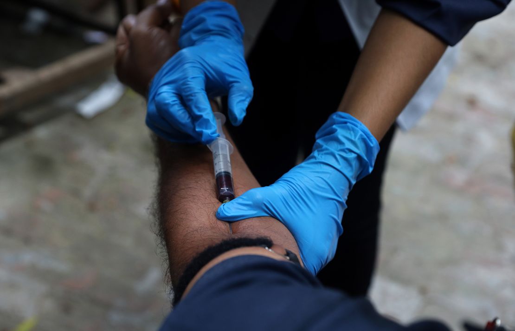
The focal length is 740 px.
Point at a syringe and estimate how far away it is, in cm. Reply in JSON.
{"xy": [222, 162], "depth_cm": 73.6}
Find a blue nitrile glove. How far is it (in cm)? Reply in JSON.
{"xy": [313, 189], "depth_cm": 70.5}
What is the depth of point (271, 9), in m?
0.919
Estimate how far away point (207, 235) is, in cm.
66.6
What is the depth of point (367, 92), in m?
0.746
